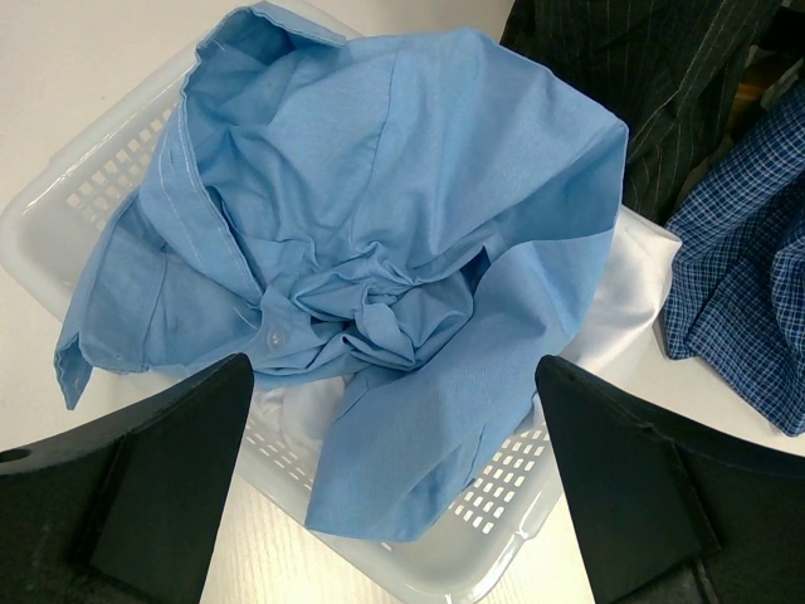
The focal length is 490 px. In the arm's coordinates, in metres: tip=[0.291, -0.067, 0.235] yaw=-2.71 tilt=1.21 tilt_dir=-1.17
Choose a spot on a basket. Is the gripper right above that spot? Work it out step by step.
Basket: at (76, 203)
Where the gripper would land: (384, 411)
Error right in the image ≈ -0.194 m
Error up in the image ≈ 0.130 m
Image right, in the arm's axes = (cos(yaw), sin(yaw)) = (cos(-2.71), sin(-2.71)) = (-0.908, -0.418)
Image up, in the arm's axes = (-sin(yaw), cos(yaw)) = (0.418, -0.908)
Move = error right · image right + error up · image up = -0.194 · (-0.908, -0.418) + 0.130 · (0.418, -0.908) = (0.230, -0.037) m
New position = tip + move = (0.291, -0.067) + (0.230, -0.037) = (0.521, -0.104) m
Length of the move = √(0.230² + (-0.037)²) = 0.233 m
Lined up (within 0.02 m)? 0.233 ≥ 0.02, so no
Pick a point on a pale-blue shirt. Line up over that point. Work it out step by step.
Pale-blue shirt: at (379, 189)
Where the gripper would land: (384, 411)
Error right in the image ≈ -0.005 m
Error up in the image ≈ 0.120 m
Image right, in the arm's axes = (cos(yaw), sin(yaw)) = (cos(-2.71), sin(-2.71)) = (-0.908, -0.418)
Image up, in the arm's axes = (-sin(yaw), cos(yaw)) = (0.418, -0.908)
Move = error right · image right + error up · image up = -0.005 · (-0.908, -0.418) + 0.120 · (0.418, -0.908) = (0.055, -0.107) m
New position = tip + move = (0.291, -0.067) + (0.055, -0.107) = (0.346, -0.174) m
Length of the move = √(0.055² + (-0.107)²) = 0.120 m
Lined up to begin with (within 0.02 m)? 0.120 ≥ 0.02, so no
